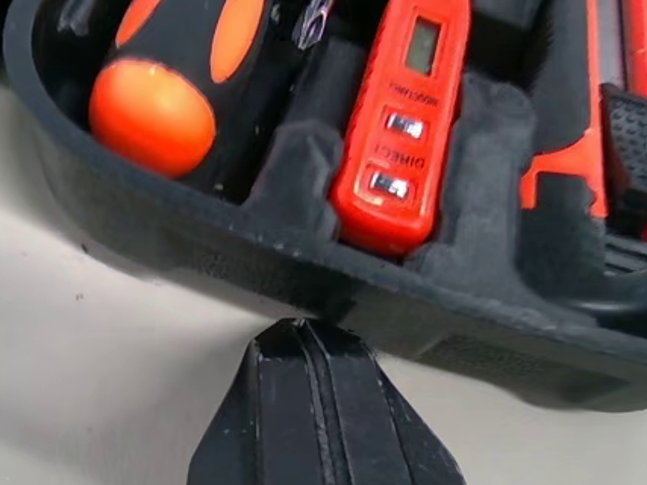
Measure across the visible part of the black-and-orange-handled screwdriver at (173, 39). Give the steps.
Real size ≈ 2.2 cm
Opposite edges: (123, 18), (251, 72)
Size in the image = √((251 − 123)² + (72 − 18)²) = 139 px
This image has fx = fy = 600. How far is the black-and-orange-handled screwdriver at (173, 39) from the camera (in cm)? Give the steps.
Distance = focal length × real size ÷ size in the image = 600 × 2.2 ÷ 139 = 9.5 cm
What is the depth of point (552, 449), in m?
0.11
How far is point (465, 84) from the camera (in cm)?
10.9
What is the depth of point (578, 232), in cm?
9.8
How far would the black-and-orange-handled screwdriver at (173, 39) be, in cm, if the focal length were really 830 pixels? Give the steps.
Distance = focal length × real size ÷ size in the image = 830 × 2.2 ÷ 139 = 13.1 cm
